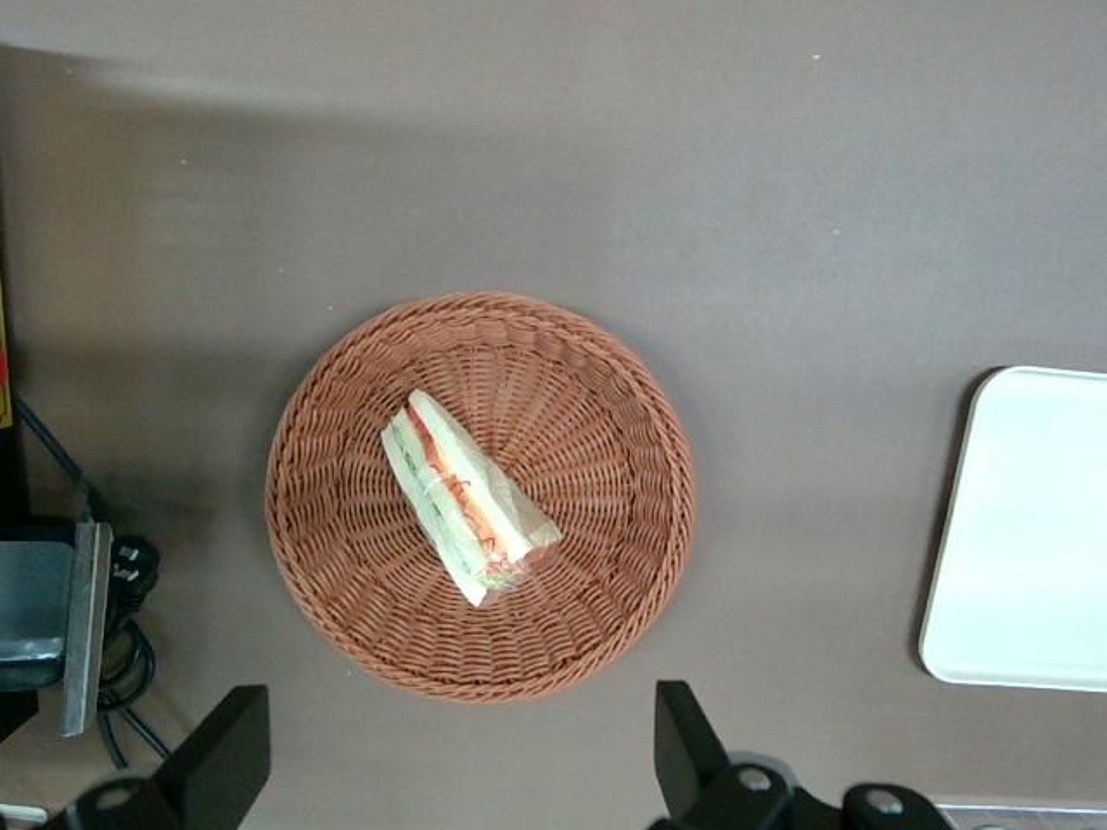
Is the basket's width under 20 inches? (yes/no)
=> Yes.
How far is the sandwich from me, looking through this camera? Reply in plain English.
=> It's 16.3 inches away.
